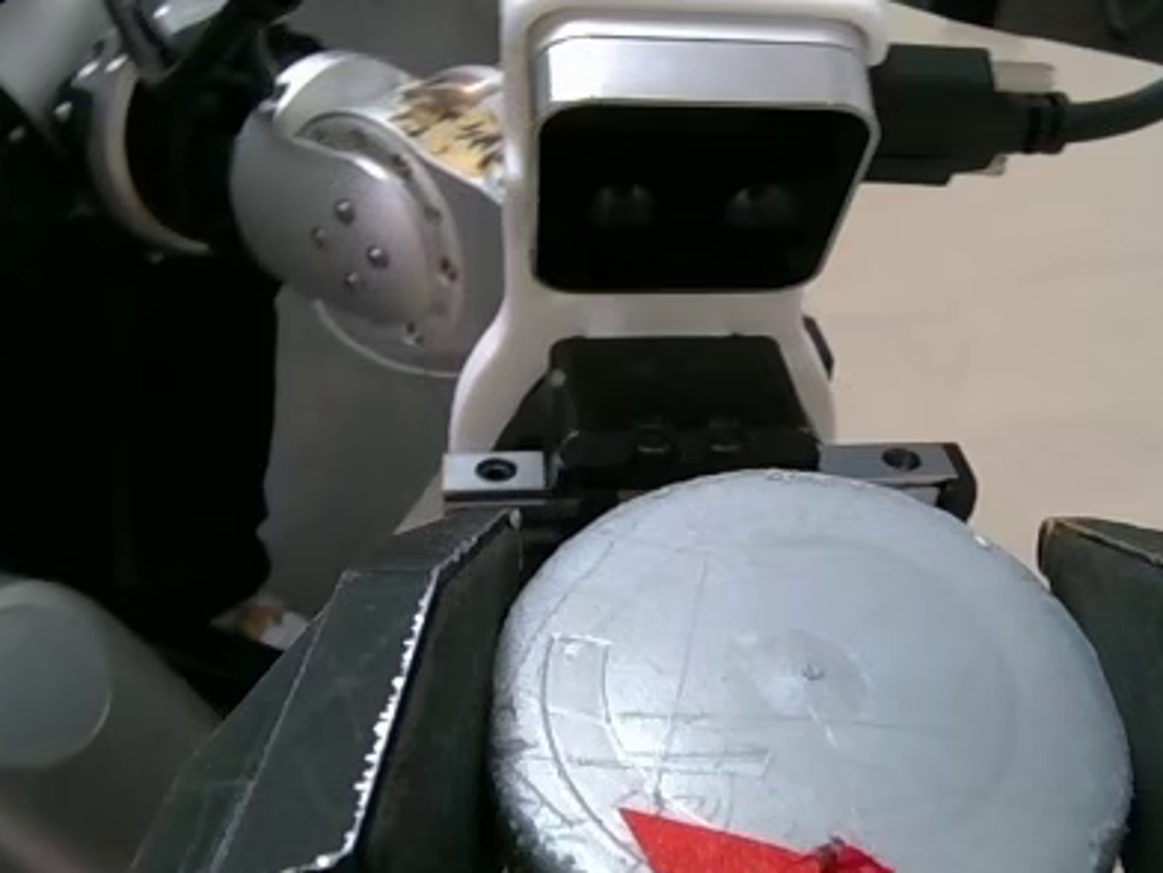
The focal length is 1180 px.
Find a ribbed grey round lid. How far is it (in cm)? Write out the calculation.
Position in the image: (784, 660)
Endpoints: (493, 767), (1125, 767)
Size in the image = 1125 - 493 = 632 px
True size ≈ 4.3 cm
Depth = focal length · true size / size in the image = 1180 · 4.3 / 632 = 8.0 cm
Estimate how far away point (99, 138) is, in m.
0.295
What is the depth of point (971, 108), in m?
0.150
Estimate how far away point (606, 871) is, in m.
0.072
